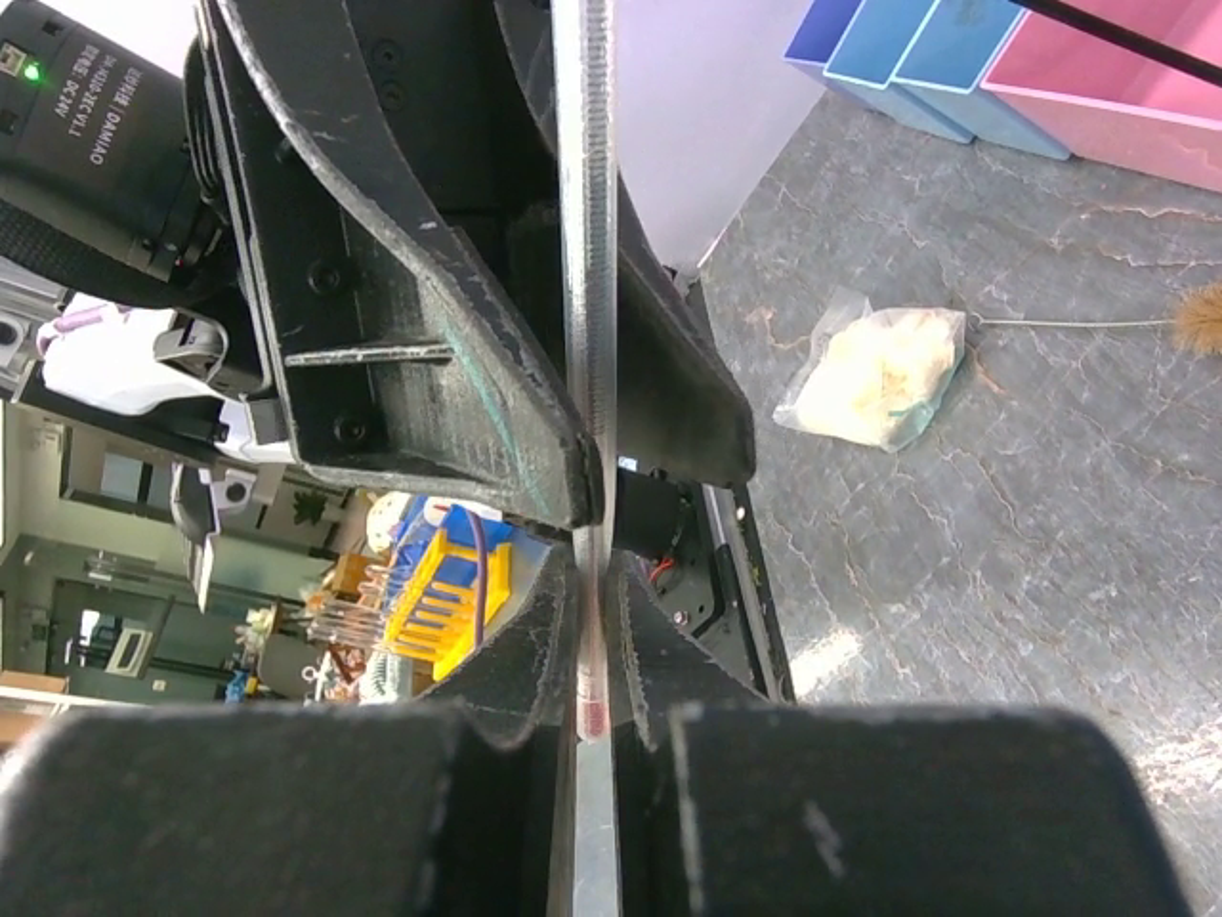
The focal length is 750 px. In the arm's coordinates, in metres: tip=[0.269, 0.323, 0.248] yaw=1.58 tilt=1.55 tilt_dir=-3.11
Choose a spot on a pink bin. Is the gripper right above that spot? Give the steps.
Pink bin: pixel (1121, 109)
Spot straight below the gripper: (597, 564)
Gap right in the picture ≈ 0.099 m
Gap up in the picture ≈ 0.184 m
Picture right, in the arm's axes = (cos(yaw), sin(yaw)) = (cos(1.58), sin(1.58)) = (-0.009, 1.000)
Picture up, in the arm's axes = (-sin(yaw), cos(yaw)) = (-1.000, -0.009)
Move = gap right · picture right + gap up · picture up = 0.099 · (-0.009, 1.000) + 0.184 · (-1.000, -0.009) = (-0.185, 0.097) m
Target = tip + move = (0.269, 0.323) + (-0.185, 0.097) = (0.084, 0.420) m
Length of the move = √((-0.185)² + 0.097²) = 0.209 m
Lined up (within 0.02 m)? 0.209 ≥ 0.02, so no
